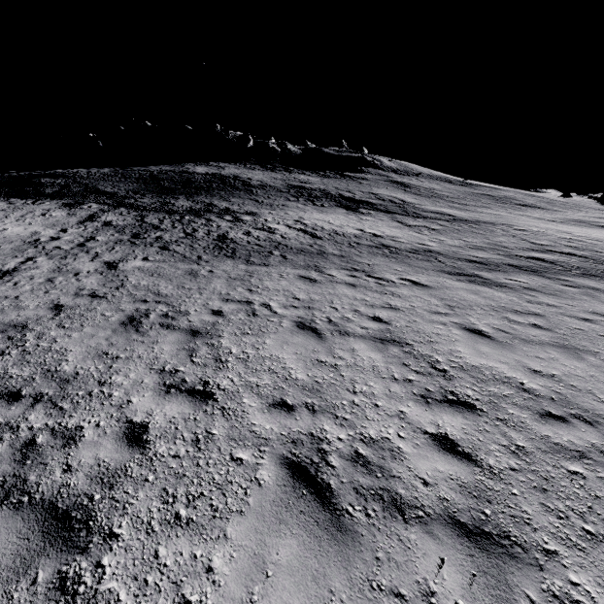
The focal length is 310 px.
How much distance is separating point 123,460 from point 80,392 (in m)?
1.81

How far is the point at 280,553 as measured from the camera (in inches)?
113

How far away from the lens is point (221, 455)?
3.83 meters

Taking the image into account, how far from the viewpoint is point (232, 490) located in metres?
3.41

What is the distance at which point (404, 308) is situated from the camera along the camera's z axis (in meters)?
8.87

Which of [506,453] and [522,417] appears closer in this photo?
[506,453]

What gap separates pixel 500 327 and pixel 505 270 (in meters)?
7.44

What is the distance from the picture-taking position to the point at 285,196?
32.4 metres

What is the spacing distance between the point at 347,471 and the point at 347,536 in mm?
736

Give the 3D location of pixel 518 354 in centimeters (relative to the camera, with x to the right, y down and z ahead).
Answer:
(454, 111, 659)

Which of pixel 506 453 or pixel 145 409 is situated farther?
pixel 145 409

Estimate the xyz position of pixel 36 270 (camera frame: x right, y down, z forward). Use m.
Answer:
(-9.43, -1.13, 10.93)

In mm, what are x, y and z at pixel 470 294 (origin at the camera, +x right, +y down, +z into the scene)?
(5577, -250, 10351)

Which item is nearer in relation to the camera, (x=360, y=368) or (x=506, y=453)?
(x=506, y=453)

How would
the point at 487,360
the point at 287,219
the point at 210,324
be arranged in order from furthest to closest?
the point at 287,219 → the point at 210,324 → the point at 487,360

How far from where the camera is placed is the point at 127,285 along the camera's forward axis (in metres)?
9.77

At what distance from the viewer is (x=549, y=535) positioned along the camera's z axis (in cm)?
312

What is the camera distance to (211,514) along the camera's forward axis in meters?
3.16

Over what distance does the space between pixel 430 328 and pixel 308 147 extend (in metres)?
73.6

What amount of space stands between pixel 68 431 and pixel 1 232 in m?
18.2

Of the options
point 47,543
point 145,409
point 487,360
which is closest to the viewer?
point 47,543

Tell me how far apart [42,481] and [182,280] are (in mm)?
7592

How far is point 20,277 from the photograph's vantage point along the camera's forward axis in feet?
33.3
